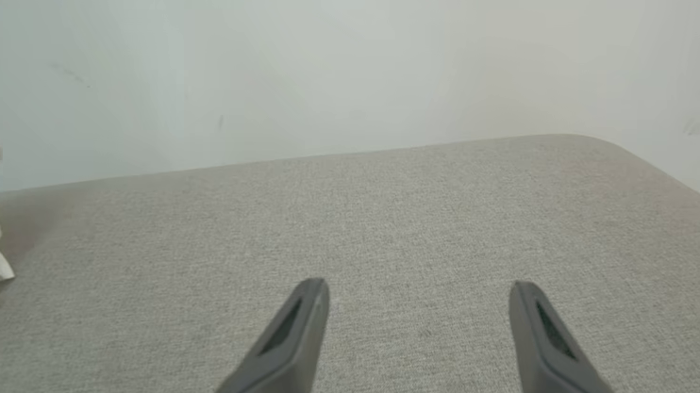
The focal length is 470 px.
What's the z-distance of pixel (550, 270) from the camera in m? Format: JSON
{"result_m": 0.260}

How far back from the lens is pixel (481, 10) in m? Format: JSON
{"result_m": 0.597}

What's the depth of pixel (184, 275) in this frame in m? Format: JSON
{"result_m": 0.283}

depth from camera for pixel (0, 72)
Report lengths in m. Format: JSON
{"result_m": 0.591}

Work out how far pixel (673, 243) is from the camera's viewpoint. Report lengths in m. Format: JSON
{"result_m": 0.279}

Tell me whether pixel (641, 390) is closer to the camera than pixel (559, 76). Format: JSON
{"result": true}

